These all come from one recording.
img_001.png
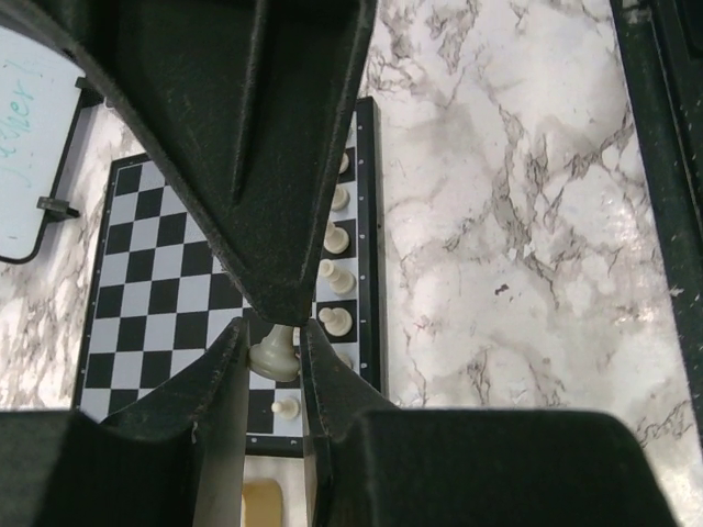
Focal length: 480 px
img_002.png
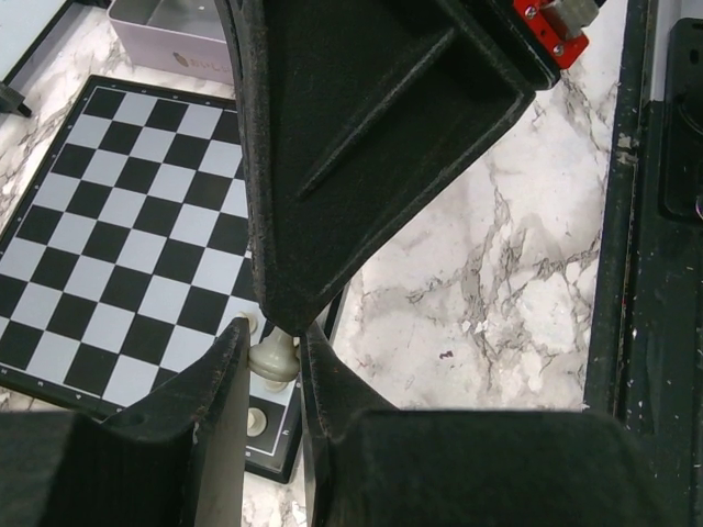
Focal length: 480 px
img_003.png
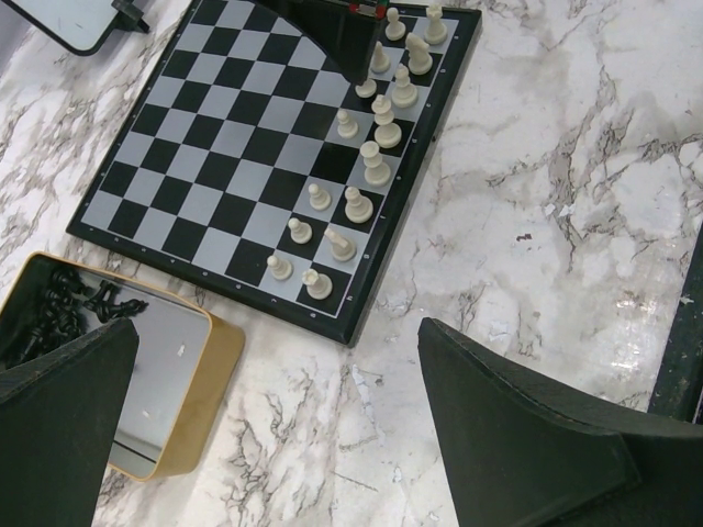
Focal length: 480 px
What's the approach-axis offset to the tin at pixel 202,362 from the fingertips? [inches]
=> 2.9 inches forward.
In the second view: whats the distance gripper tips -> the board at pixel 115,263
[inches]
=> I estimate 10.1 inches.
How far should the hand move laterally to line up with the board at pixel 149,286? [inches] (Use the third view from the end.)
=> 5.0 inches left.
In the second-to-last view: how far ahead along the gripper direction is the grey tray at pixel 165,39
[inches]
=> Something like 13.6 inches.
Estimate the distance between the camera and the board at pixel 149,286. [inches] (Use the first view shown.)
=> The camera is 16.9 inches from the board at pixel 149,286.
